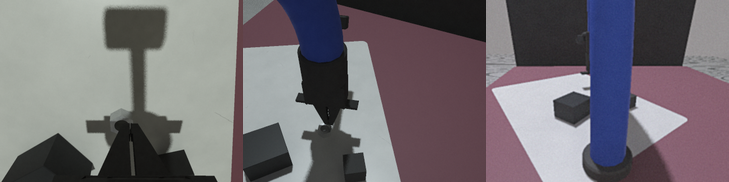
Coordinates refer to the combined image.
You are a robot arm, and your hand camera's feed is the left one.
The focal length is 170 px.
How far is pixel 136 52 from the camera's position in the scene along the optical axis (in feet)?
0.540

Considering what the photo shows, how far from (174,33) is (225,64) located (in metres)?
0.064

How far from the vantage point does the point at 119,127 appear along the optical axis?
0.201m

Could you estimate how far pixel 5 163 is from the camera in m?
0.242

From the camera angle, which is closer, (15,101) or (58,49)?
(58,49)

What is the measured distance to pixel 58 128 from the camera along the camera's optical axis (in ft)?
0.691

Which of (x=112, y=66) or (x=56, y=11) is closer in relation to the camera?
(x=56, y=11)

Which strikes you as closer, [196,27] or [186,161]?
[196,27]

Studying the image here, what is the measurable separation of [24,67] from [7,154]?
14.1 centimetres

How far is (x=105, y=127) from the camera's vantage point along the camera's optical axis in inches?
8.27

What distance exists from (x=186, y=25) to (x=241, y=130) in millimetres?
155

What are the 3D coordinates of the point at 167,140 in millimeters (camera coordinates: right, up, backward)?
(61, -65, -222)

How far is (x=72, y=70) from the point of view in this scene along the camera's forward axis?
17.3 cm

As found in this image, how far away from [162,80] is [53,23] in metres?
0.119

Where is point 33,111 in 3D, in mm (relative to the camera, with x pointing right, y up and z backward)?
(-102, -24, -198)

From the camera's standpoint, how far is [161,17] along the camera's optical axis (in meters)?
0.149

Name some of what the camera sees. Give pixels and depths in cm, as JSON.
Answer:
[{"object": "nut", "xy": [119, 116], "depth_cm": 18.5}, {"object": "block", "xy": [177, 163], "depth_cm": 21.6}, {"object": "box", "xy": [48, 162], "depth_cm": 18.0}]

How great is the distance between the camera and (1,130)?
0.694ft
